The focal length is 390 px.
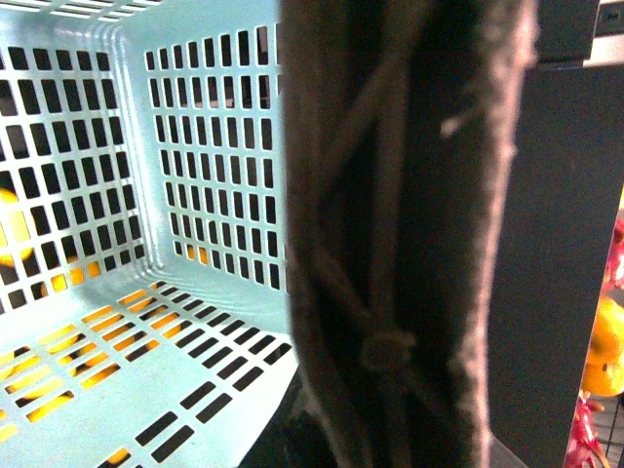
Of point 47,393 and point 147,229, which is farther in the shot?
point 147,229

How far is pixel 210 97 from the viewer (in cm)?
27.9

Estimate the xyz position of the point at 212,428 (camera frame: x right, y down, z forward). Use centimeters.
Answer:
(-5.6, 10.6, 21.8)

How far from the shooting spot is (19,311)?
0.27m

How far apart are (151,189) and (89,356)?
0.14 metres

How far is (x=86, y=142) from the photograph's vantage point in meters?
0.29

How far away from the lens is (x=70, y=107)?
0.908ft

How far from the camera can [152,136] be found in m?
0.32

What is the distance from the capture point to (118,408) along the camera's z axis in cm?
22.7

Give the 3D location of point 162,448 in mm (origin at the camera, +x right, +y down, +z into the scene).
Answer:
(-80, 111, 206)

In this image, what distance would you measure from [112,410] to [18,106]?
20.3cm

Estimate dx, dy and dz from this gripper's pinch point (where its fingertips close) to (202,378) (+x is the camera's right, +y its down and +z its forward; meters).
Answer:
(-0.079, 0.068, 0.147)

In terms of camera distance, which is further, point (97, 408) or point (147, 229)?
point (147, 229)

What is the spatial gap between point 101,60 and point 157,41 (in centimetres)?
4.8

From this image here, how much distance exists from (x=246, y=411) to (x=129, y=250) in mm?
186

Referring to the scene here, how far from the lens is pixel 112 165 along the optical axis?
1.017 ft

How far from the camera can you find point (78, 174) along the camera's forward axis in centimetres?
28.8

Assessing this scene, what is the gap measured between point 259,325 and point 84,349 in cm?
12.3

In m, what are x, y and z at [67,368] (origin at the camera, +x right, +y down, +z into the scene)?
(-0.161, 0.085, 0.255)

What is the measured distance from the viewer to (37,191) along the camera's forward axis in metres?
0.27

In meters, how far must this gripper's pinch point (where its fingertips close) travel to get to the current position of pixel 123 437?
0.18

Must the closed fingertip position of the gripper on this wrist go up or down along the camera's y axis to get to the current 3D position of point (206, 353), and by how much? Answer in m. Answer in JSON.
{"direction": "down", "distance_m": 0.058}

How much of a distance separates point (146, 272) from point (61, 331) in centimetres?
8.3
